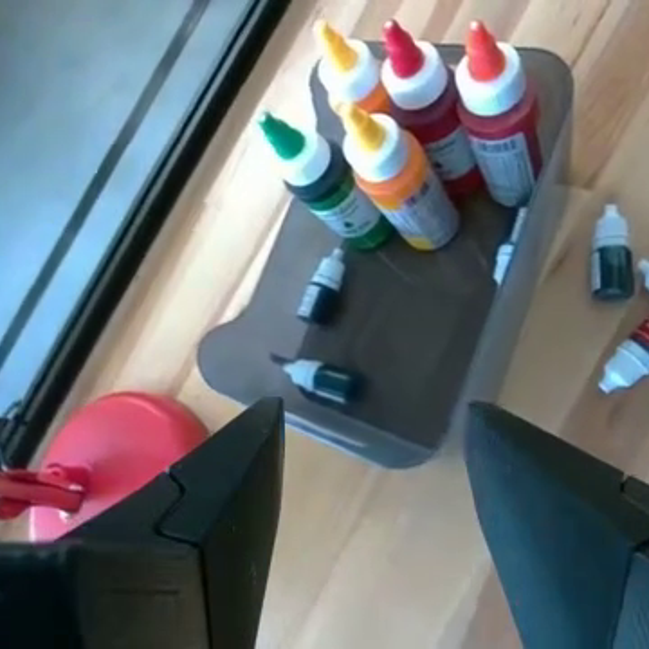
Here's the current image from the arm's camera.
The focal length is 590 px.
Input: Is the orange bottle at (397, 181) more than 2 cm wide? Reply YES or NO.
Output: YES
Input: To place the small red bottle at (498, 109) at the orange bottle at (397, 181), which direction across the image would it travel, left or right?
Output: Left
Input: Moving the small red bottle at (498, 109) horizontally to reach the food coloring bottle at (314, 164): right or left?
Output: Left
